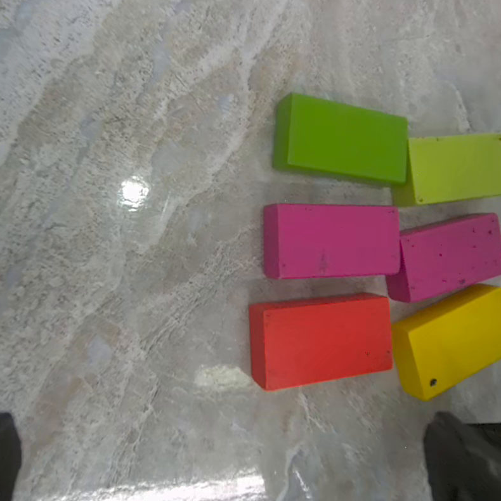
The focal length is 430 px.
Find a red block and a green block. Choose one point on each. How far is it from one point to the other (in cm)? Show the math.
Red block: pixel (316, 338), depth ≈ 17.4 cm
Green block: pixel (337, 140), depth ≈ 18.4 cm
Difference in the image plane ≈ 7.8 cm
Depth difference = 18.4 - 17.4 = 1.0 cm
Distance = √(difference in the image plane² + depth difference²) = √(7.8² + 1.0²) = 7.9 cm
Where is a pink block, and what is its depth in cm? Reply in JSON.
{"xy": [320, 240], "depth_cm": 17.8}
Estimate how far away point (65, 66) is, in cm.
16.5
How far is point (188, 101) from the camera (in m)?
0.179
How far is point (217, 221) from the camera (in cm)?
18.0
